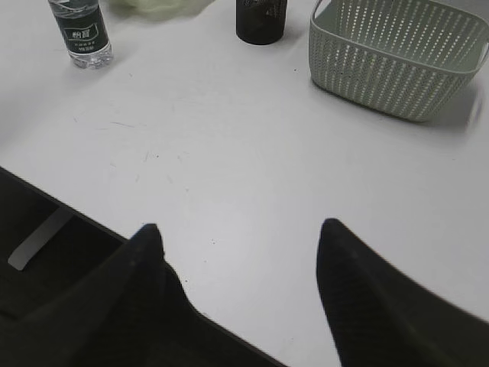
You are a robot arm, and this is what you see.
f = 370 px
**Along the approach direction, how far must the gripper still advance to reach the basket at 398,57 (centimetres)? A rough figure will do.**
32 cm

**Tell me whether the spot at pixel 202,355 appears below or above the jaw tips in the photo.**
below

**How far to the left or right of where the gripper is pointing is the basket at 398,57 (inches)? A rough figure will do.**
right 7 in

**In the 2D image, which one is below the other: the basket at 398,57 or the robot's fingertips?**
the robot's fingertips

